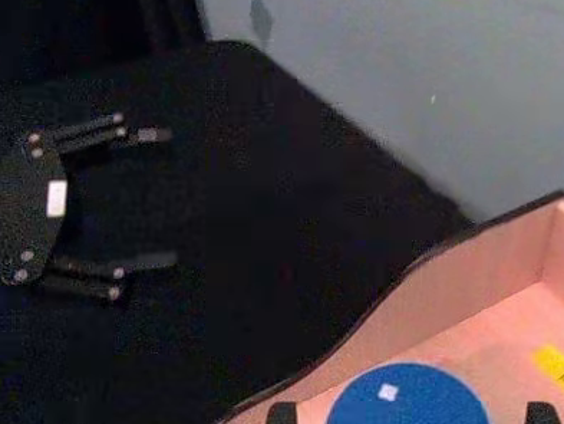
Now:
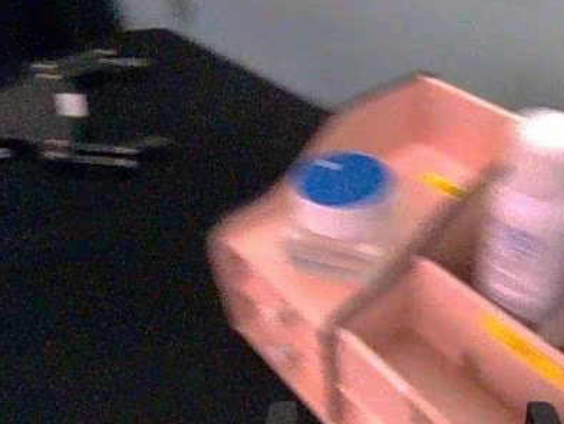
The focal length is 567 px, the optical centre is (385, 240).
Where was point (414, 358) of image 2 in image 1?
out of view
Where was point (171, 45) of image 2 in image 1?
[250, 60]
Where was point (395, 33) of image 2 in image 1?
[518, 97]
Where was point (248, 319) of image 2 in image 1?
out of view
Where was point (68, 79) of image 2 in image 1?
[60, 158]
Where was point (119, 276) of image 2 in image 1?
[117, 396]
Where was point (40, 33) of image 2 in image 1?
[120, 33]
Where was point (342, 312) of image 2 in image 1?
out of view
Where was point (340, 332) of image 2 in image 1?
out of view
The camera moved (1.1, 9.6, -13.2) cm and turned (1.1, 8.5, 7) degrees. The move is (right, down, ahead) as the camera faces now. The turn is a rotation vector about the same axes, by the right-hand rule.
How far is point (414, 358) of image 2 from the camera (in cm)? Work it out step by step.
Same point in image 1: out of view, so can't triangulate
Estimated depth ≈ 33.2 cm
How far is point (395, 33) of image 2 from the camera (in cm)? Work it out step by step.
Same point in image 1: (518, 97)
Lens distortion: small
With the camera's turn undone = (518, 97) rotated by (-1.1, -8.5, -7) degrees = (414, 102)
Parallax in y = 102 − 33 = 69 px
Pixels from centre = 102 − 240 = -138 px
Depth = (focal length × move down − pixels from centre × move ahead) ÷ parallax = (567 × 9.6 − (-138) × (-13.2)) ÷ 69 = (5443.2 − 1821.6) ÷ 69 = 3621.6 ÷ 69 = 52.5 cm
